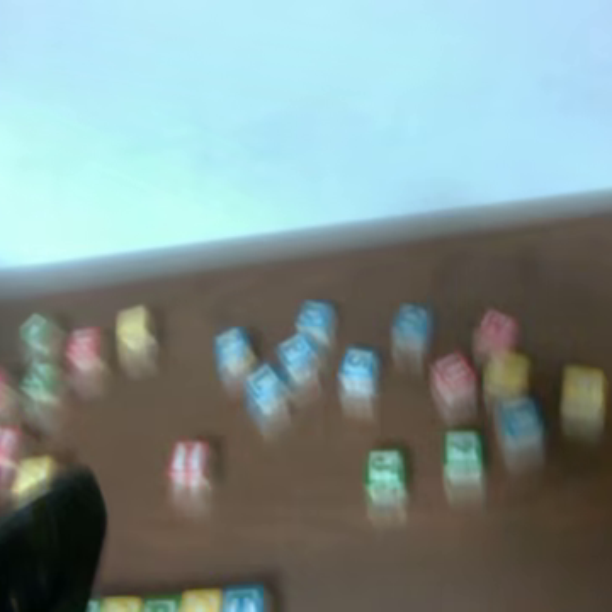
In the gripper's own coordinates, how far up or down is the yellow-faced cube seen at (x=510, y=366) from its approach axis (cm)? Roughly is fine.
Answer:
18 down
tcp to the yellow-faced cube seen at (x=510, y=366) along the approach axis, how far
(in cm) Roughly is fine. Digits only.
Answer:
34
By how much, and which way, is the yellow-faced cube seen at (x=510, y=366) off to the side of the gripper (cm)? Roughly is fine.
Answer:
12 right
